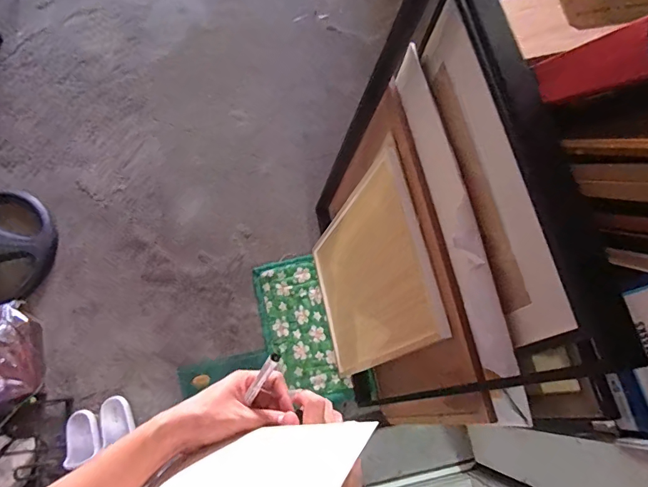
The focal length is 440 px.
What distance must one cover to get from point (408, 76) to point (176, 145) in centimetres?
108.9

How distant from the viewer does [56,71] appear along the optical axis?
1.90 metres

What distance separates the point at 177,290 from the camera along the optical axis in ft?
5.06

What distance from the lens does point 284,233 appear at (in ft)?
5.39

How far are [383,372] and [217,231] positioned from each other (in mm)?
759

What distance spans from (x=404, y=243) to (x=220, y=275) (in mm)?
770

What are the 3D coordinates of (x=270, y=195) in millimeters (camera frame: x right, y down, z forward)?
(-203, -180, 1671)

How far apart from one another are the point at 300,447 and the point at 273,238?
1249 mm

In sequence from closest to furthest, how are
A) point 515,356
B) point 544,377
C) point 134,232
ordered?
point 544,377, point 515,356, point 134,232

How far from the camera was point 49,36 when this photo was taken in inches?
76.10

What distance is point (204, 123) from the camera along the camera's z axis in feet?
5.79

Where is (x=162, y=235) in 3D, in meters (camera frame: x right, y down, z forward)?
(-0.593, -0.029, 1.614)

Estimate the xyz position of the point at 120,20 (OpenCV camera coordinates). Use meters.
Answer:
(-0.893, -0.975, 1.970)

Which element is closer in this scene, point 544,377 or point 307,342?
point 544,377

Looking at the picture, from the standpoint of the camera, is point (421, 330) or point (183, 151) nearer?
point (421, 330)

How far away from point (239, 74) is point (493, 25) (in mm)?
1388

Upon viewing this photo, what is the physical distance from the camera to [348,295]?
1.30 metres

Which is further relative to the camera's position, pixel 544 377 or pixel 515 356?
pixel 515 356

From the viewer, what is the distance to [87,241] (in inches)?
63.31

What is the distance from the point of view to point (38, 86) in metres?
1.87

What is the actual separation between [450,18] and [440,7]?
2.8cm

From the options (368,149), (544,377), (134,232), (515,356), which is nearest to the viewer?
(544,377)

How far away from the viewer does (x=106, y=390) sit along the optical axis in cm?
144.4
